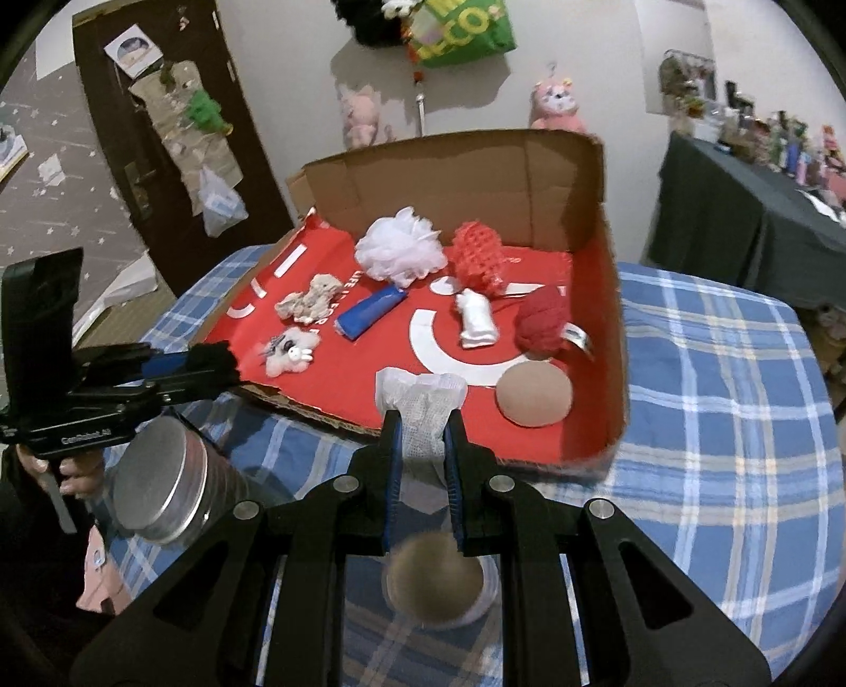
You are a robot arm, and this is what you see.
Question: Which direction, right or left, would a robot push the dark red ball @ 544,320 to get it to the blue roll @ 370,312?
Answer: Left.

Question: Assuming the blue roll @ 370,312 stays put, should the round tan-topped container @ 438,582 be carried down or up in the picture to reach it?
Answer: Up.

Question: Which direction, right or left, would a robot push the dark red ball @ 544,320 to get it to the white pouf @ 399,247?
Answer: Left.

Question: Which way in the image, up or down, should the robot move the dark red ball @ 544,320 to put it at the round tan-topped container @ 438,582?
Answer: Down.

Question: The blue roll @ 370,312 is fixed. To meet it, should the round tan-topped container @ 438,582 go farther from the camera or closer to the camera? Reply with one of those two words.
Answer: Farther.

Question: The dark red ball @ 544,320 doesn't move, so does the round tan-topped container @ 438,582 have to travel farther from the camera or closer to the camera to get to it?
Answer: Farther.

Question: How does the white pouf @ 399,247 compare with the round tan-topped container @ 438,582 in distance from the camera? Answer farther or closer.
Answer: Farther.

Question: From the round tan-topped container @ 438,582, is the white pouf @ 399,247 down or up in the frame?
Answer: Up.

